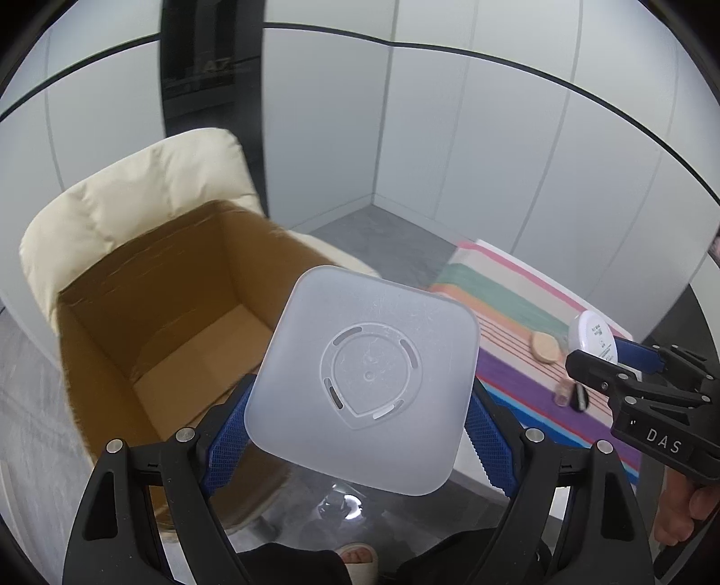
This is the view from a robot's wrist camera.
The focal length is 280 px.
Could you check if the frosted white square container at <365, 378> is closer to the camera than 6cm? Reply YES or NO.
NO
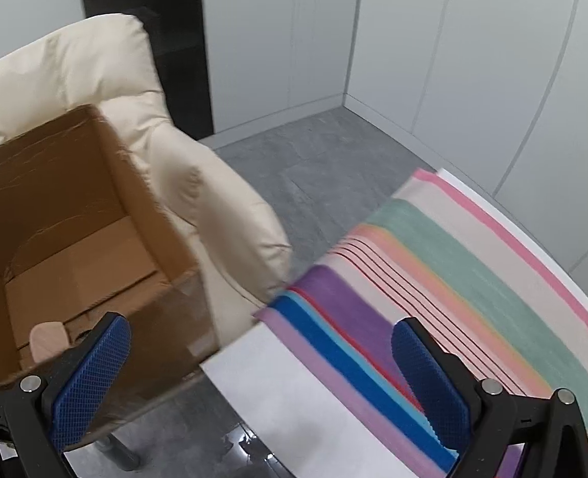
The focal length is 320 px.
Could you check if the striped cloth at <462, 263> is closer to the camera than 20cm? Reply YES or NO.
NO
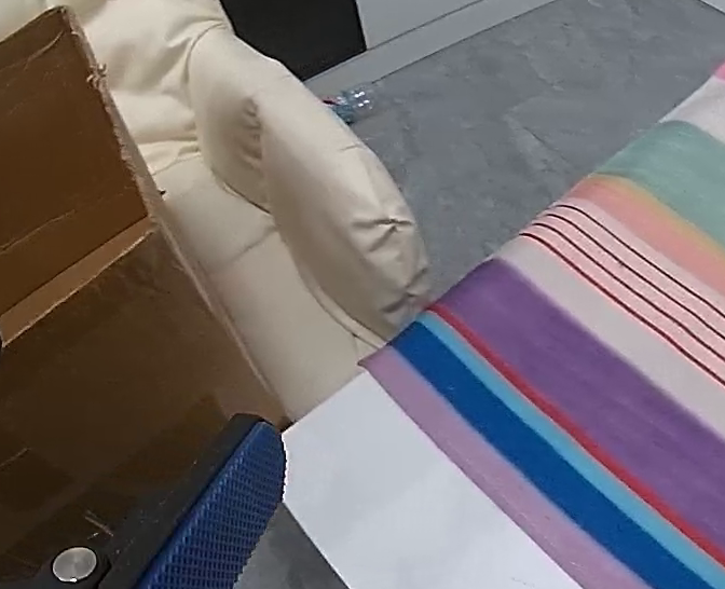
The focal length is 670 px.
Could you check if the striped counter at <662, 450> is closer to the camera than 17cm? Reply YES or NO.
NO
